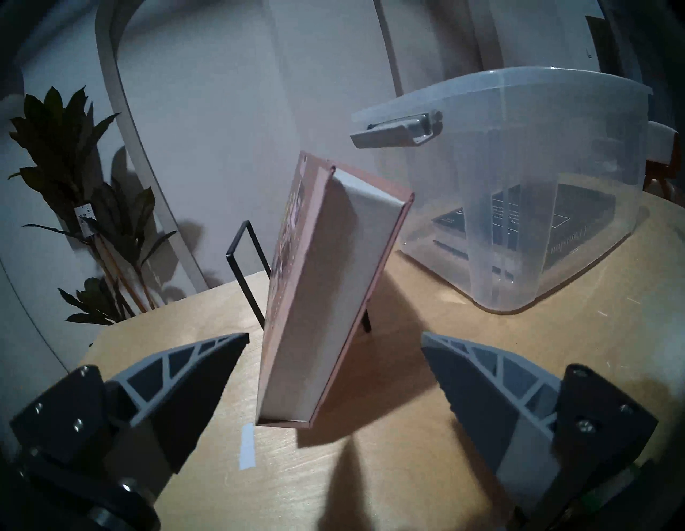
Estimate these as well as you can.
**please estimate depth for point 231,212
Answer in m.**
1.39 metres

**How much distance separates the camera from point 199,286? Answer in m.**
1.35 metres

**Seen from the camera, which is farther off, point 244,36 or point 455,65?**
point 455,65

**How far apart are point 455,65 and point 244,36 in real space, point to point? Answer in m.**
1.25 metres

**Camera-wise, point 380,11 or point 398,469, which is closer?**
point 398,469

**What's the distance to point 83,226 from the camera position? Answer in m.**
0.86 metres

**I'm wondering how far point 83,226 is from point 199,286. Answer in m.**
0.62 metres

